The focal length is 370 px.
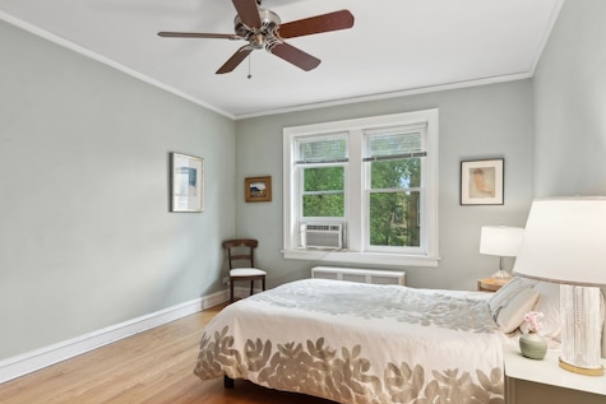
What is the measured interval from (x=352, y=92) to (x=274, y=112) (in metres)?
1.17

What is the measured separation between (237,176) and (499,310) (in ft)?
12.7

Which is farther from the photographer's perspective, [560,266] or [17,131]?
[17,131]

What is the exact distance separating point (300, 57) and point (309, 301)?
175 centimetres

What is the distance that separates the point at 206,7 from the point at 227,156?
2.74 m

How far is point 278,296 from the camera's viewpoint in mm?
2783

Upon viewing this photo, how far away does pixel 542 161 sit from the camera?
11.4 feet

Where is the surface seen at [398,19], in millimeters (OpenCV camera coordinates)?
(701, -1367, 2887)

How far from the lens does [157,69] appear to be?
3.59 meters

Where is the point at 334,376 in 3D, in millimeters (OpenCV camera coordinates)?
(173, 998, 2081)

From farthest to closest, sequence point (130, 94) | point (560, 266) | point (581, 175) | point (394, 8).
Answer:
point (130, 94) → point (394, 8) → point (581, 175) → point (560, 266)

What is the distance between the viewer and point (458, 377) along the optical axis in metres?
1.87

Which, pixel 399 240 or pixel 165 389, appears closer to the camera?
pixel 165 389

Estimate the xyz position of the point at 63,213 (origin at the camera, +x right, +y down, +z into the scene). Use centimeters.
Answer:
(-202, 10, 287)

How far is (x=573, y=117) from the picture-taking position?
2.47 meters

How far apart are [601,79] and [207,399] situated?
284 cm

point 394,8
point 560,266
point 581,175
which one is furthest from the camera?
point 394,8

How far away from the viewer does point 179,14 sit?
2.63 meters

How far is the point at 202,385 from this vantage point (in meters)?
2.50

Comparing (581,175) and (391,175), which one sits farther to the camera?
(391,175)

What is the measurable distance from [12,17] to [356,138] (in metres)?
3.60

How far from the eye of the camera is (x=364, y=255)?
460 centimetres

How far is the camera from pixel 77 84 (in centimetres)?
304
